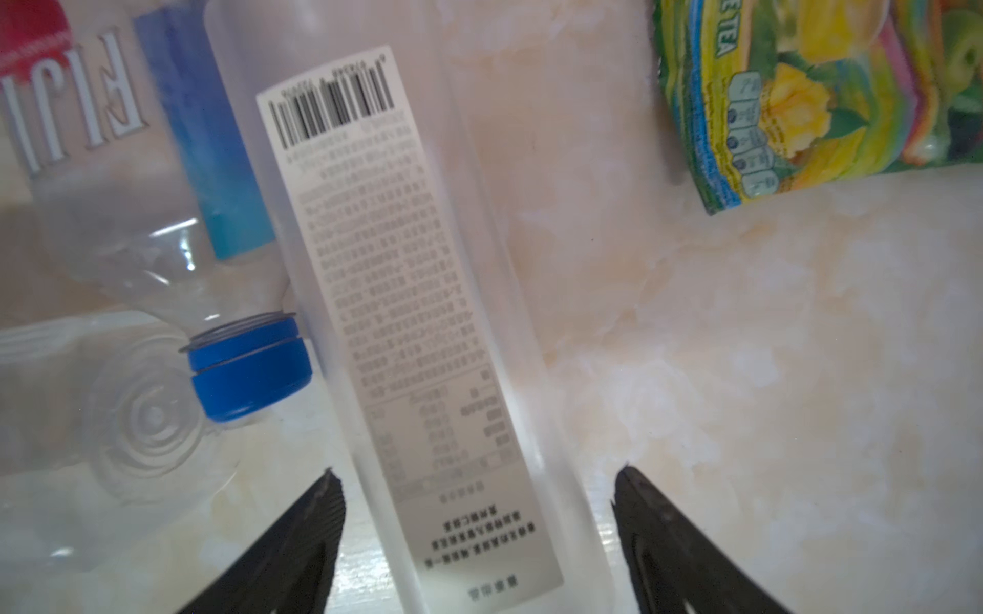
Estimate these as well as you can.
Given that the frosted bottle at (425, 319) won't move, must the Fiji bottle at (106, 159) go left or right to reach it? Right.
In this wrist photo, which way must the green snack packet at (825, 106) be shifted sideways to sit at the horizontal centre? Left.
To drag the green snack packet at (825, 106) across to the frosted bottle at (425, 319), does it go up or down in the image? Down.
